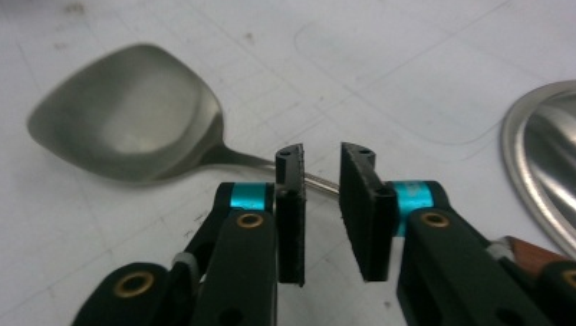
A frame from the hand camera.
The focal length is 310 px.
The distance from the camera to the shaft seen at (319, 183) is 0.15 meters.
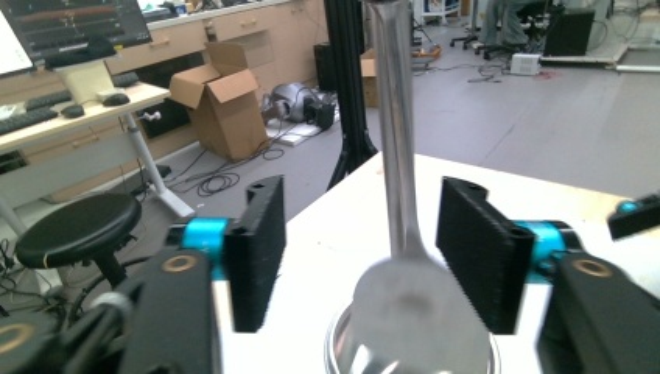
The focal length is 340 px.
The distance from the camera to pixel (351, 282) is 0.37 meters.
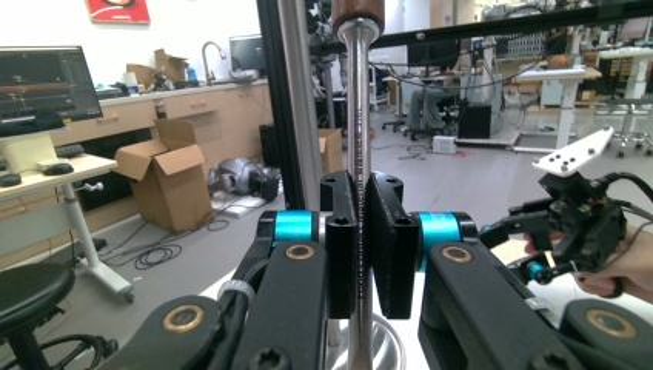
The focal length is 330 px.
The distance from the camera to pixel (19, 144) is 1.25 meters.
